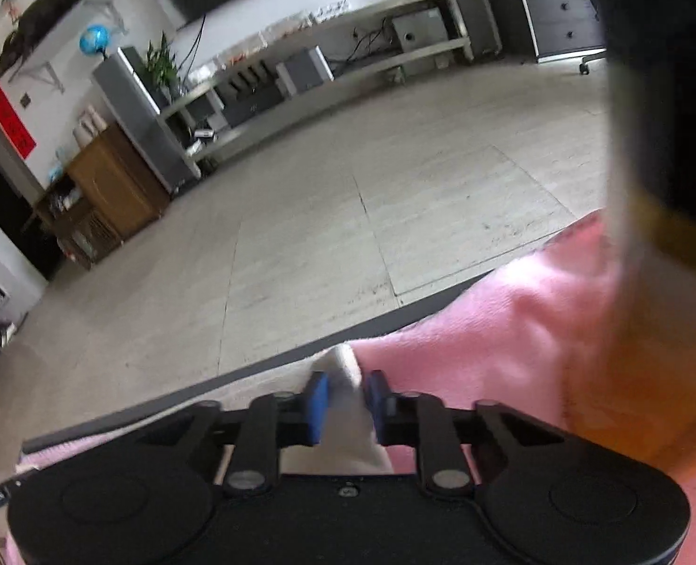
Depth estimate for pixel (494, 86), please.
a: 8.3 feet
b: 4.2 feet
b

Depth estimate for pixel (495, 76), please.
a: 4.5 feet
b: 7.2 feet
a

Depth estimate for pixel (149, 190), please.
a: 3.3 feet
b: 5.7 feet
b

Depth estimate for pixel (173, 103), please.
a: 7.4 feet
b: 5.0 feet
b

